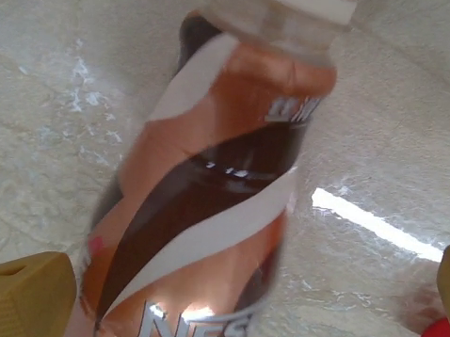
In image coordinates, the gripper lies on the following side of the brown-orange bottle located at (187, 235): right.
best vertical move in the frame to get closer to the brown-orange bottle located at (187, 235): up
